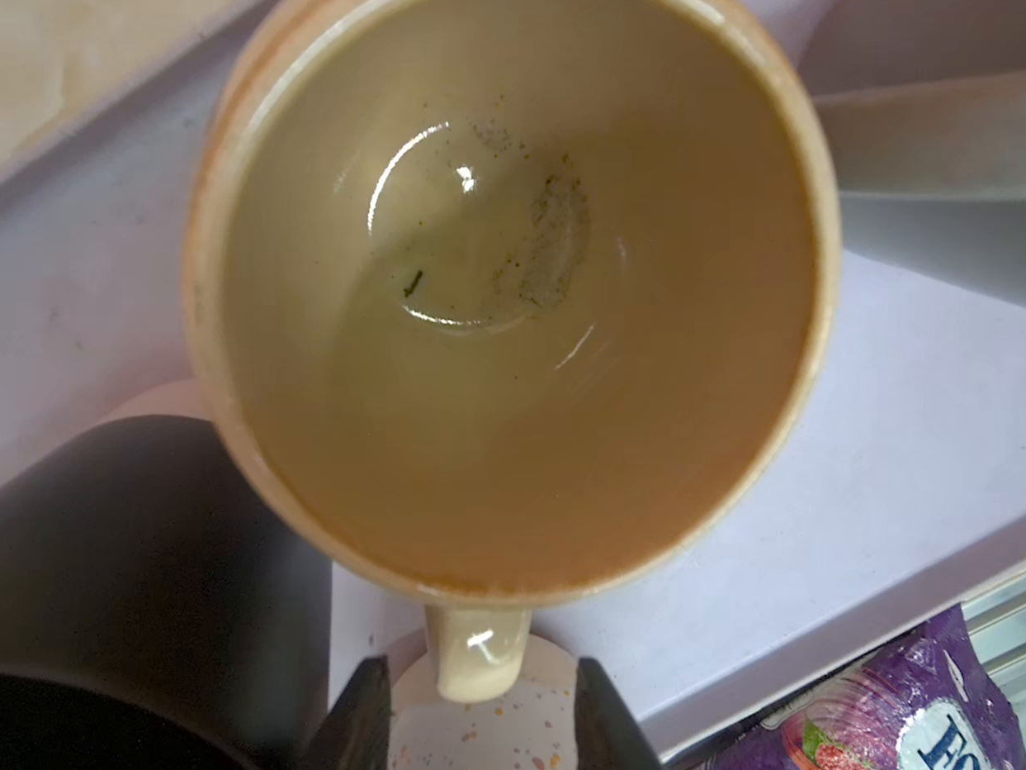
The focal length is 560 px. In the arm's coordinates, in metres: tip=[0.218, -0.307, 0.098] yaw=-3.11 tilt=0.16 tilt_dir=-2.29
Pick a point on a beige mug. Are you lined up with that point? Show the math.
Beige mug: at (515, 269)
Spot straight below the gripper: (468, 634)
Offset right in the image ~ 0.018 m
Offset up in the image ~ 0.054 m
Image right, in the arm's axes = (cos(yaw), sin(yaw)) = (cos(-3.11), sin(-3.11)) = (-1.000, -0.032)
Image up, in the arm's axes = (-sin(yaw), cos(yaw)) = (0.032, -1.000)
Move = offset right * image right + offset up * image up = 0.018 * (-1.000, -0.032) + 0.054 * (0.032, -1.000) = (-0.016, -0.055) m
New position = tip + move = (0.218, -0.307) + (-0.016, -0.055) = (0.202, -0.362) m
Distance to move = sqrt((-0.016)**2 + (-0.055)**2) = 0.057 m
Lined up (within 0.02 m)? 0.057 >= 0.02, so no
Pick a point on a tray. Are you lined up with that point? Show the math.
Tray: at (899, 439)
Spot straight below the gripper: (468, 634)
Offset right in the image ~ 0.160 m
Offset up in the image ~ -0.008 m (as if seen from straight overhead; perspective puts the point's pixel above the landing spot)
Image right, in the arm's axes = (cos(yaw), sin(yaw)) = (cos(-3.11), sin(-3.11)) = (-1.000, -0.032)
Image up, in the arm's axes = (-sin(yaw), cos(yaw)) = (0.032, -1.000)
Move = offset right * image right + offset up * image up = 0.160 * (-1.000, -0.032) + (-0.008) * (0.032, -1.000) = (-0.160, 0.003) m
New position = tip + move = (0.218, -0.307) + (-0.160, 0.003) = (0.058, -0.304) m
Distance to move = sqrt((-0.160)**2 + 0.003**2) = 0.160 m
Lined up (within 0.02 m)? 0.160 >= 0.02, so no
